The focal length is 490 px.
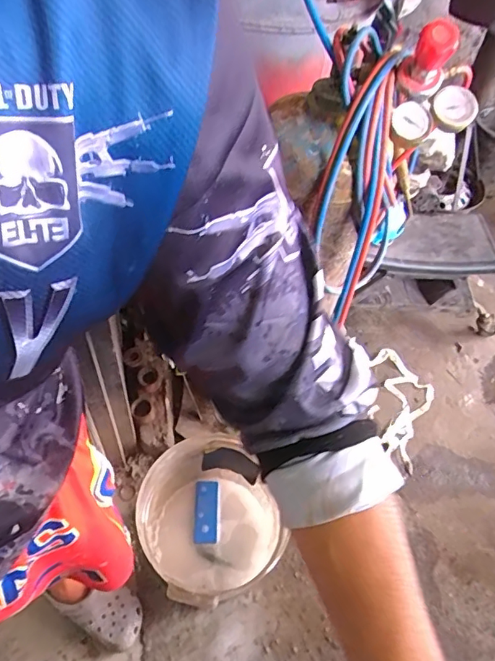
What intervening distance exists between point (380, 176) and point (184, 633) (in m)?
1.073

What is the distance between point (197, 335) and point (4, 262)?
0.391 feet

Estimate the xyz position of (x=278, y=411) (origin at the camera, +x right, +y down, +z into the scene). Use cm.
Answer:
(2.0, 5.1, 31.2)

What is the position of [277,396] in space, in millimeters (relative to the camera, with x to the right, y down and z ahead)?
(19, 43, 319)

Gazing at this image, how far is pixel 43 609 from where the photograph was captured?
114.4 cm

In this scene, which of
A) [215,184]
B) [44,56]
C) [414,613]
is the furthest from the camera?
[414,613]

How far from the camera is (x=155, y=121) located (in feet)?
0.619

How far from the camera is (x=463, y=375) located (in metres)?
1.678

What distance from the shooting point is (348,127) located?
30.81 inches

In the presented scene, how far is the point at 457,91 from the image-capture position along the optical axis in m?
0.789

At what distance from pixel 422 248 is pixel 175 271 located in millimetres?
1456

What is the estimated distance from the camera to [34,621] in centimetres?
112.9

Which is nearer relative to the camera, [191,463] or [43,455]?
[43,455]

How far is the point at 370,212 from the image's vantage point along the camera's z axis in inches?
34.35

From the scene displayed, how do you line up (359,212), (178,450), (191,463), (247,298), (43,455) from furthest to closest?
(191,463)
(178,450)
(359,212)
(43,455)
(247,298)

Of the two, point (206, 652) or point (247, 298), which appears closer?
point (247, 298)

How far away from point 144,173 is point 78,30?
0.054m

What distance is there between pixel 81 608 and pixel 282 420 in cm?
103.7

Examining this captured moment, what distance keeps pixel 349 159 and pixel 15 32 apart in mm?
728

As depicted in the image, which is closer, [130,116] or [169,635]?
[130,116]

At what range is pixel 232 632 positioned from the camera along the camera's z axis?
1147 millimetres

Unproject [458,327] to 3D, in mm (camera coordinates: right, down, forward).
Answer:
(752, -11, 1755)

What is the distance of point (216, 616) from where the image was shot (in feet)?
3.822
